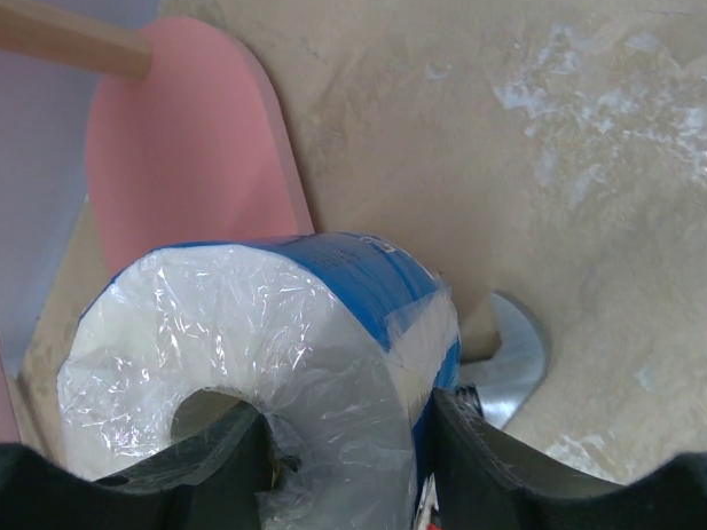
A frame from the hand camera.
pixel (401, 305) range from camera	144 mm
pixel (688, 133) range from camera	200 mm
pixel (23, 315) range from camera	476 mm
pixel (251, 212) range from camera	292 mm
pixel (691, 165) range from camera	200 mm
